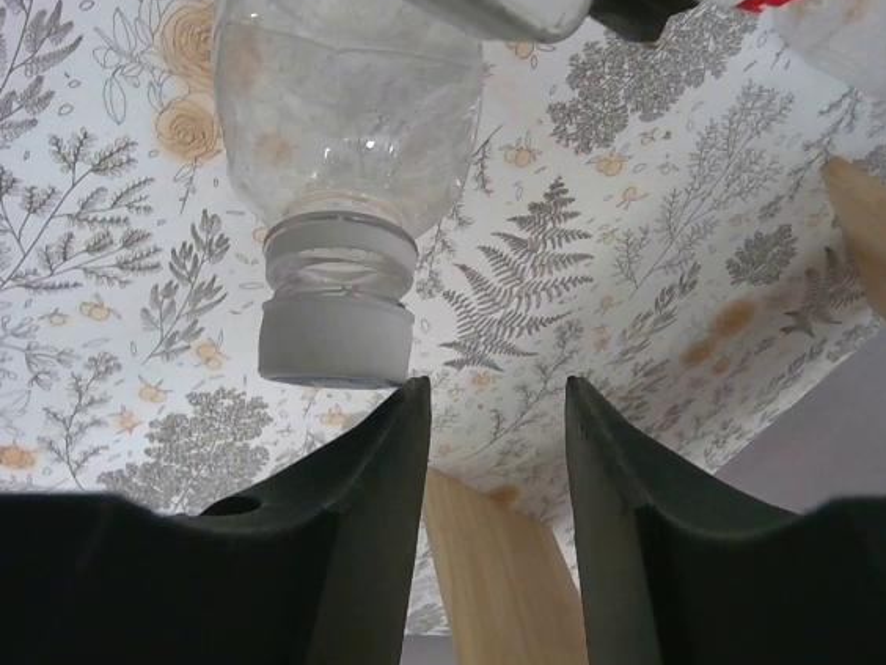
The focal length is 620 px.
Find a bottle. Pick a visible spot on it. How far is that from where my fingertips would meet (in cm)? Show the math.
Where the fingertips would meet: at (497, 388), depth ≈ 14.9 cm
Bottle: at (351, 90), depth ≈ 12.4 cm
Ahead = object depth − fingertip depth = 12.4 − 14.9 = -2.5 cm
Right of the fingertips ≈ -2.9 cm
Down from the fingertips ≈ -6.3 cm
Total distance = √(ahead² + right² + down²) = √((-2.5)² + (-2.9)² + (-6.3)²) = 7.4 cm
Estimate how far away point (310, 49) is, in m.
0.123
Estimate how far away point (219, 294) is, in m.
0.348
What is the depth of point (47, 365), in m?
0.343
